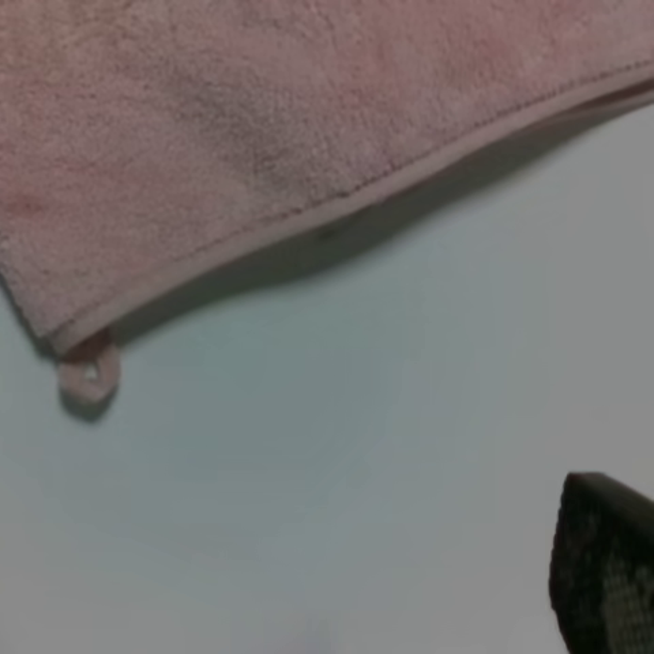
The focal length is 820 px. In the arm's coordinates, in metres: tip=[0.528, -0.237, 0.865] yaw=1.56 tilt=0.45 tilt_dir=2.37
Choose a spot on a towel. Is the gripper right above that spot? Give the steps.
Towel: pixel (131, 143)
Where the gripper would land: (90, 405)
Offset right in the image ≈ 0.011 m
Offset up in the image ≈ 0.075 m
Image right, in the arm's axes = (cos(yaw), sin(yaw)) = (cos(1.56), sin(1.56)) = (0.011, 1.000)
Image up, in the arm's axes = (-sin(yaw), cos(yaw)) = (-1.000, 0.011)
Move = offset right × image right + offset up × image up = 0.011 × (0.011, 1.000) + 0.075 × (-1.000, 0.011) = (-0.075, 0.012) m
Goal = tip + move = (0.528, -0.237) + (-0.075, 0.012) = (0.453, -0.225) m
Length of the move = √((-0.075)² + 0.012²) = 0.076 m
Lined up (within 0.02 m)? 0.076 ≥ 0.02, so no
